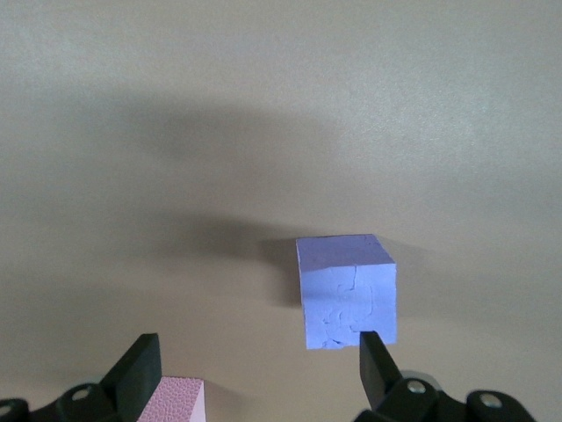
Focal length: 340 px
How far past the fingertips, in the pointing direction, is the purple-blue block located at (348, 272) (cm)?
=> Approx. 5.3 centimeters
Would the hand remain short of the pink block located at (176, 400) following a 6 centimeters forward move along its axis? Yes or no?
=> Yes
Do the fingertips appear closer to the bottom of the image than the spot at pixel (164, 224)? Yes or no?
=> Yes
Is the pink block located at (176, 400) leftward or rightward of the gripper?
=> Left
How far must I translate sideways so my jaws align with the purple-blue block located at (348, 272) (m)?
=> Right by 0.053 meters
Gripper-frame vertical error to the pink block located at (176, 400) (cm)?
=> Down by 11.4 centimeters
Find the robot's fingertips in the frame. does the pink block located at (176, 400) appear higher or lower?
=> Lower
